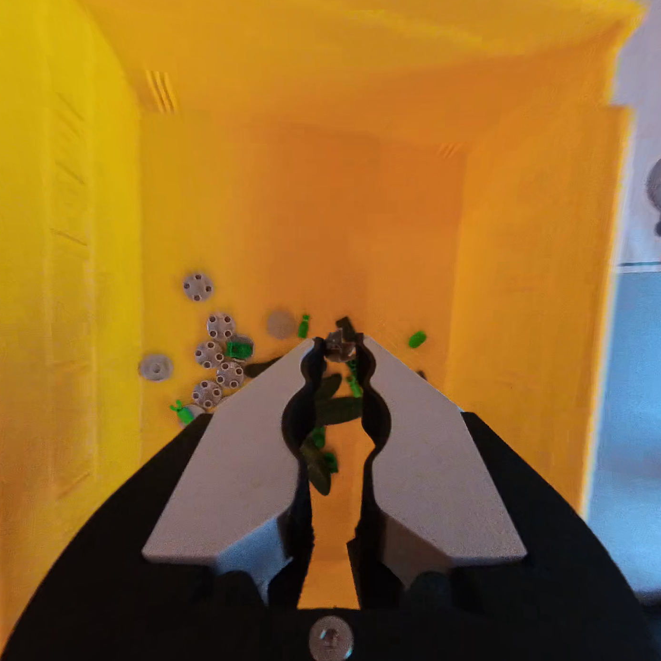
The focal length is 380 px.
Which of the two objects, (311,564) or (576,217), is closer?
(576,217)

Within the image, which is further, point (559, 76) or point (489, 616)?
point (559, 76)

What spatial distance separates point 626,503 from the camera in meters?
0.272

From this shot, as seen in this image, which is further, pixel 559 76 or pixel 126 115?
pixel 126 115

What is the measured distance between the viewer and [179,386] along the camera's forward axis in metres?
0.215

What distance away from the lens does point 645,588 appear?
0.276m

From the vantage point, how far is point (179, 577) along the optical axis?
58 millimetres

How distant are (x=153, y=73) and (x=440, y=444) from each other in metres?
0.208

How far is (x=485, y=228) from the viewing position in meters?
0.220

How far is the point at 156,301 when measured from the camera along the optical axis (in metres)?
0.213

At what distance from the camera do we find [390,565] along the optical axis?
2.70 inches

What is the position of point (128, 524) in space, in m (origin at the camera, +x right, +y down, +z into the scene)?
(-0.036, 0.036, 0.067)

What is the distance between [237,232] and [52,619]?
0.193 meters

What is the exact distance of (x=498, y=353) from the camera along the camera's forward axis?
19.9 cm

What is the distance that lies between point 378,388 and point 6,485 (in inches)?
4.67

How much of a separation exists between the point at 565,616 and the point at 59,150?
0.630ft

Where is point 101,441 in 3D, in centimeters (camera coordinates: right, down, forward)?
(-10.2, 5.2, 17.0)
